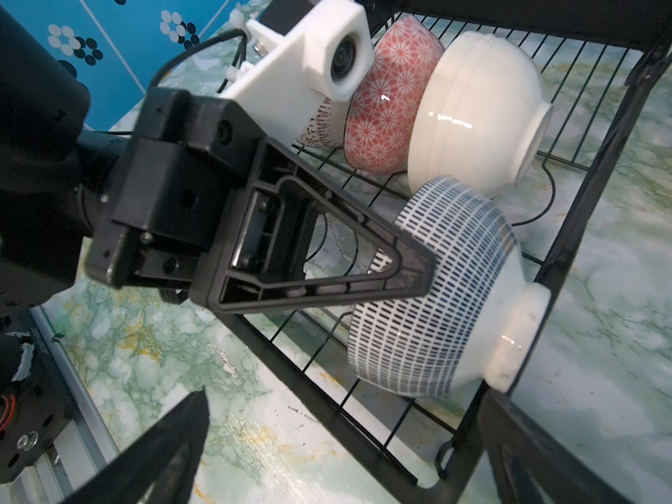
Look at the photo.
Input: Could you estimate how far the navy-dashed white ceramic bowl @ <441, 305> is from the camera? I need it in cm.
Output: Approximately 11.9 cm.
Input: Checking: how far is the cream-white ribbed bowl @ <481, 114> from my camera right now? I need it in cm.
Output: Approximately 17.1 cm.
Input: Tell me whether the surface at <195, 459> is closer to the camera than the surface at <559, 389>.
Output: Yes.
Input: Out of the surface at <651, 179> and the surface at <150, 474>, which one is the farther away?
Output: The surface at <651, 179>.
Input: What's the range from the camera to the surface at <60, 442>? I need it in cm.
Output: Approximately 25.2 cm.
Input: From where this photo was taken, how far away is the surface at <617, 285>? I need it in cm.
Output: Approximately 21.3 cm.
Input: If I'm looking through this camera, how far away is the surface at <3, 143>? I need it in cm.
Output: Approximately 10.5 cm.
